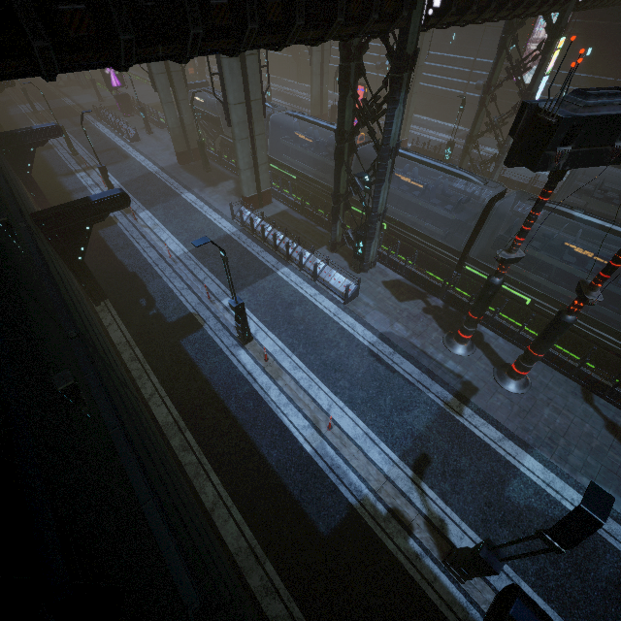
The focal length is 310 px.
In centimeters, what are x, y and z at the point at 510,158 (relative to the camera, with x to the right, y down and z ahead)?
(544, -413, 844)

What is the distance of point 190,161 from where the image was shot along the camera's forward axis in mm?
27500

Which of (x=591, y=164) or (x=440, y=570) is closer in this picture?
(x=591, y=164)

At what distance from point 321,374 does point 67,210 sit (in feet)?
40.7

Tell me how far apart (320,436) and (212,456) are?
3.84 metres

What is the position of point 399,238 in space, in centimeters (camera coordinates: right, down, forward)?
(516, -420, 1805)

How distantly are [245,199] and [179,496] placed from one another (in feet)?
61.7

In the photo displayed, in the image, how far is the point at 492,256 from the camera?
16391mm

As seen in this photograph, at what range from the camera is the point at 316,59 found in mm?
30078

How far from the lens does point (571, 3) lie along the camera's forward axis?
1638cm

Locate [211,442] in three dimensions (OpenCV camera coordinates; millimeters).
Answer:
(-3568, 4752, 11141)

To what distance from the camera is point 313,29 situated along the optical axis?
26.2 ft

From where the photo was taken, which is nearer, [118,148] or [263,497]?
[263,497]

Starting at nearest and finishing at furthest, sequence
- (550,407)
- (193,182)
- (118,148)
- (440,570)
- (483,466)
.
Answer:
(440,570), (483,466), (550,407), (193,182), (118,148)

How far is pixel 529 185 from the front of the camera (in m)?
23.7

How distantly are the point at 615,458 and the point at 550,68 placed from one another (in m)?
22.0

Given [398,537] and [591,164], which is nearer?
[591,164]

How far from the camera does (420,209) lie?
1897cm

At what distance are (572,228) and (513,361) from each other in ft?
31.0

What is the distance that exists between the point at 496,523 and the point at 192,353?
41.3 ft

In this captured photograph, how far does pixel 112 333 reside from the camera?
14.6 meters

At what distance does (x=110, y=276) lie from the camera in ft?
56.9

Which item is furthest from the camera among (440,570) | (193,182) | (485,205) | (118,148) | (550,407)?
(118,148)
